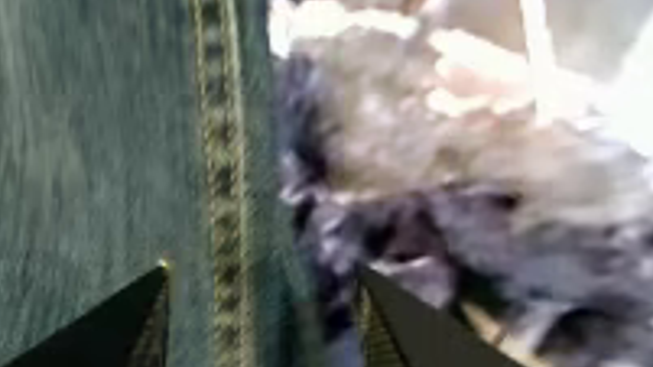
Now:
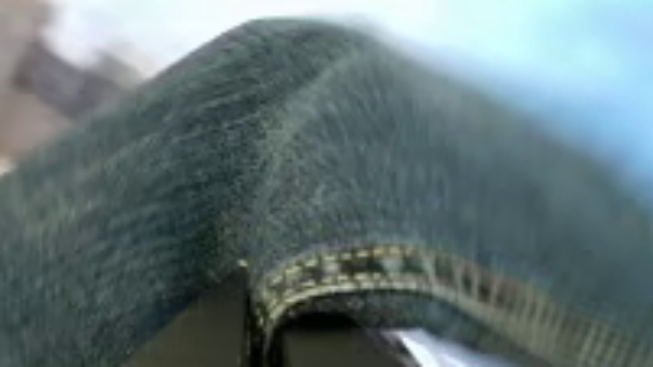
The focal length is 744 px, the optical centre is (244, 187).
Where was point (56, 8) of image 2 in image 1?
out of view
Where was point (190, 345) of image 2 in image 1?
on the gripper
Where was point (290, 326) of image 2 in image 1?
on the gripper
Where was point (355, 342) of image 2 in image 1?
on the gripper
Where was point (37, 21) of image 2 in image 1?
out of view
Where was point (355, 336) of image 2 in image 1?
on the gripper
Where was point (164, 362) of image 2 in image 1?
on the gripper
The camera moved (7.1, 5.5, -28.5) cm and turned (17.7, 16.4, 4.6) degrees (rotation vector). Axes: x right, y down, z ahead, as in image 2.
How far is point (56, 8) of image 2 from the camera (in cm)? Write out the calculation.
In image 1: out of view, so can't triangulate
Estimated depth ≈ 45.4 cm
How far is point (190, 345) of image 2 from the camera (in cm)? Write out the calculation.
In image 1: it moves with the camera, so can't triangulate
Estimated depth ≈ 12.1 cm
